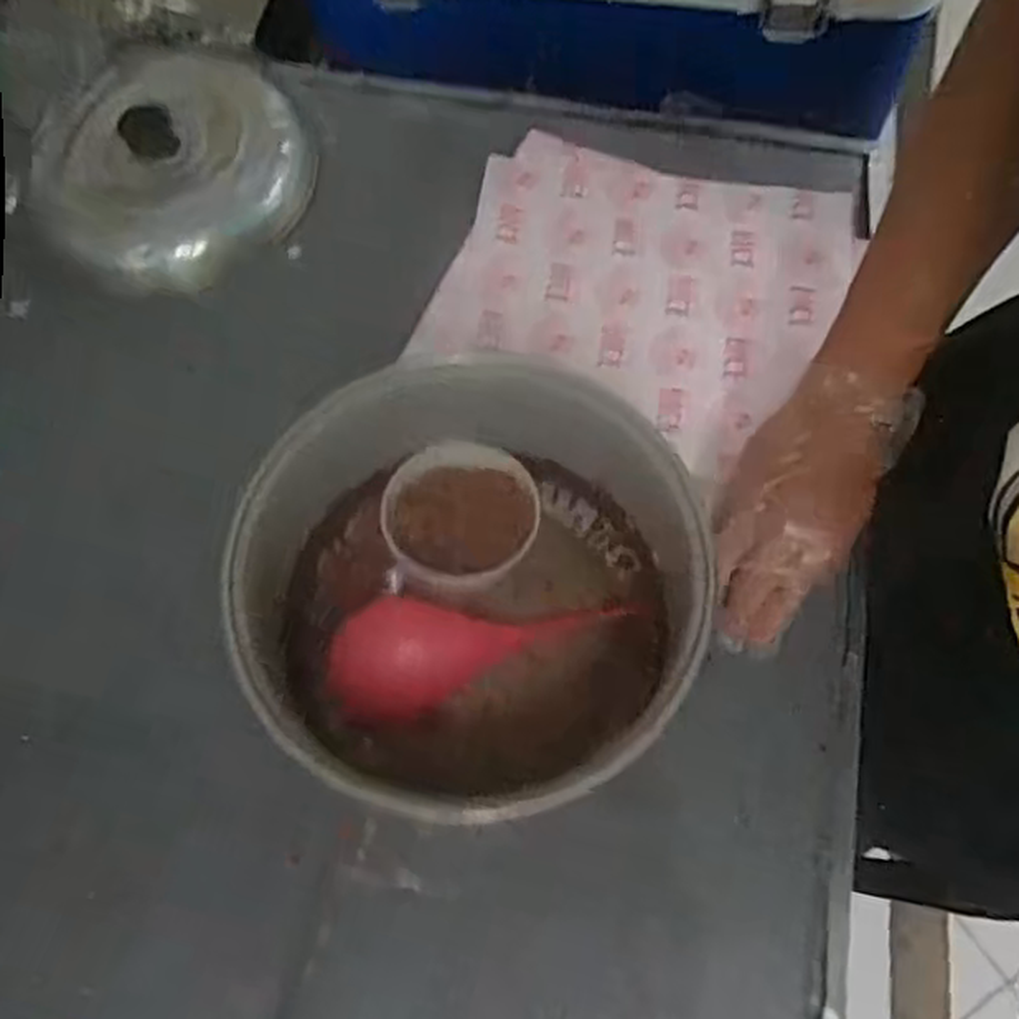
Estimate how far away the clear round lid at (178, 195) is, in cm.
68.8
